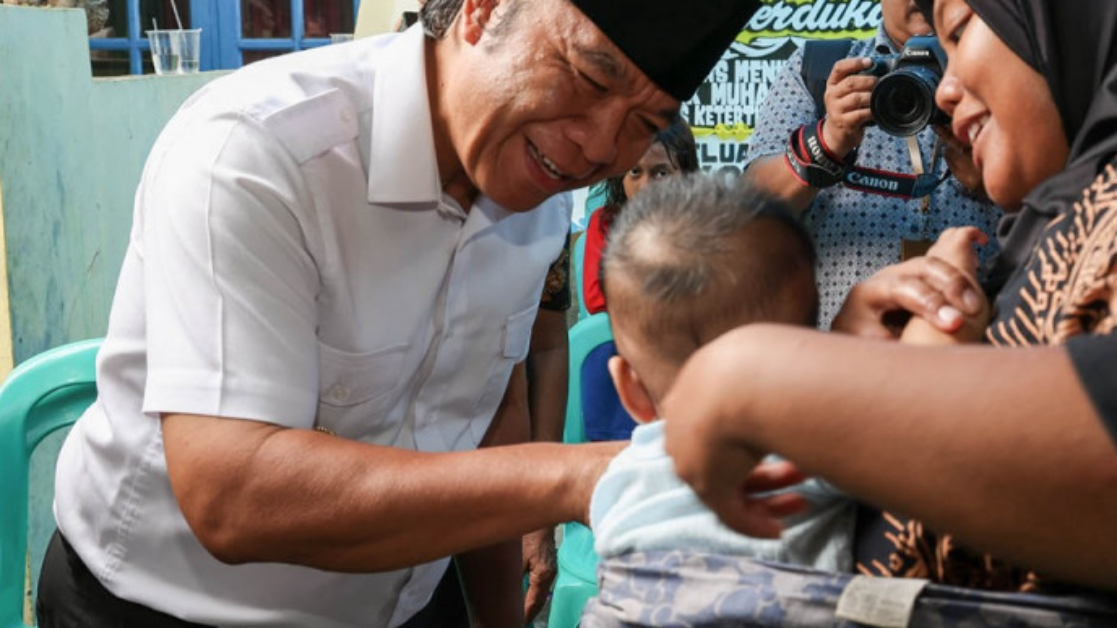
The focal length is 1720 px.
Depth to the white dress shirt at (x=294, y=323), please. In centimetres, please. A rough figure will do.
149cm.
